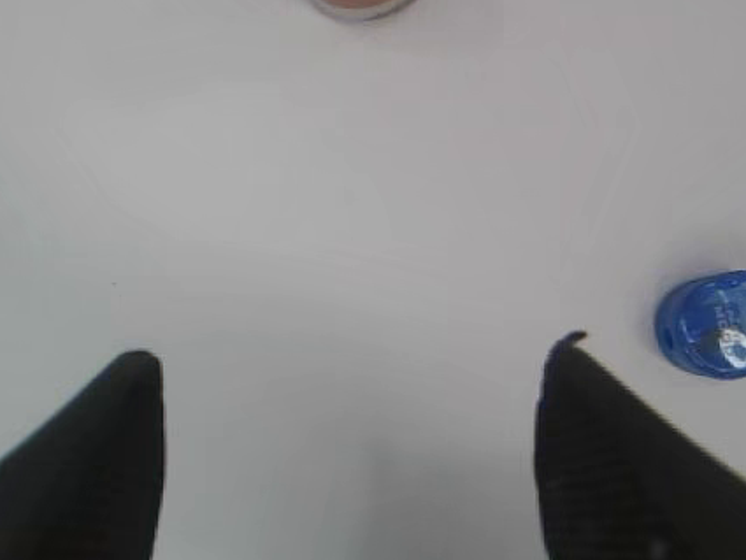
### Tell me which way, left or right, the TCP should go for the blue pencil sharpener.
right

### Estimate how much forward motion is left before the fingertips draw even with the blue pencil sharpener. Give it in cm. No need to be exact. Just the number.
17

